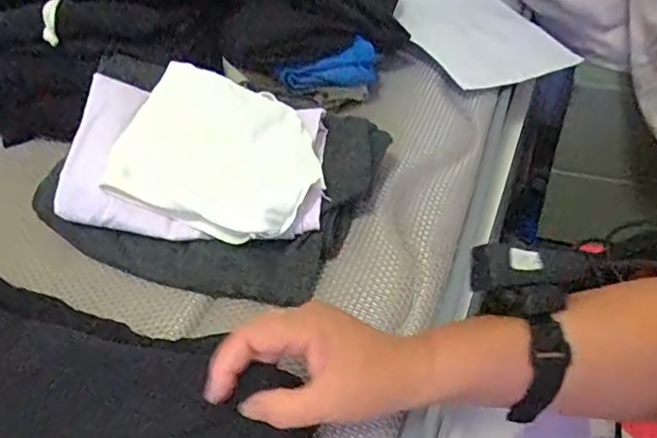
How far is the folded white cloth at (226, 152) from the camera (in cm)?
48.2
